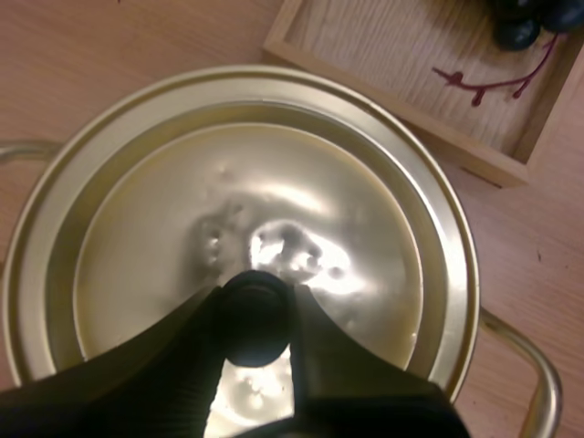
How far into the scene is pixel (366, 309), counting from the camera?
~0.144 metres.
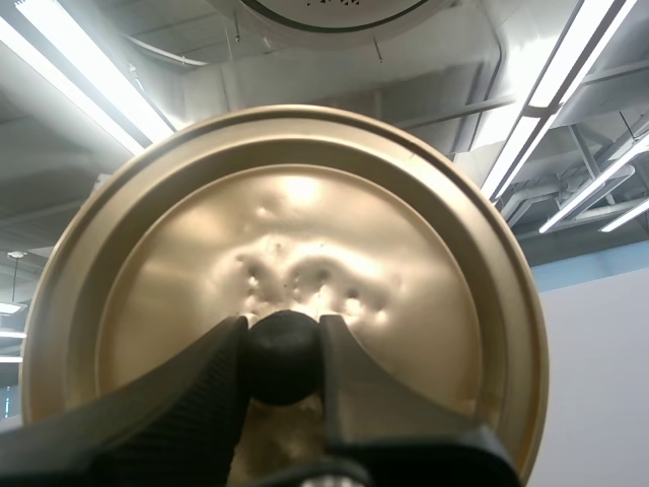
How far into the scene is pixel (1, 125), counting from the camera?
~1.868 metres.
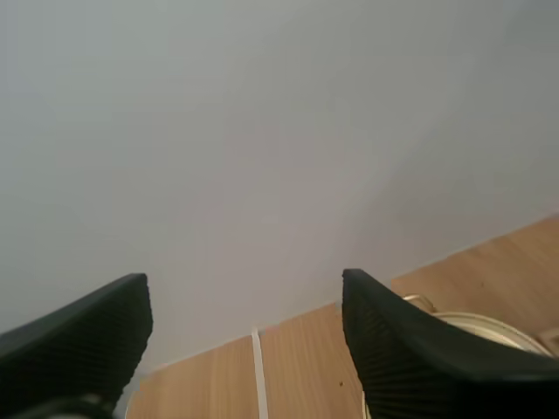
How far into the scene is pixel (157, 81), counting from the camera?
~0.292 metres.
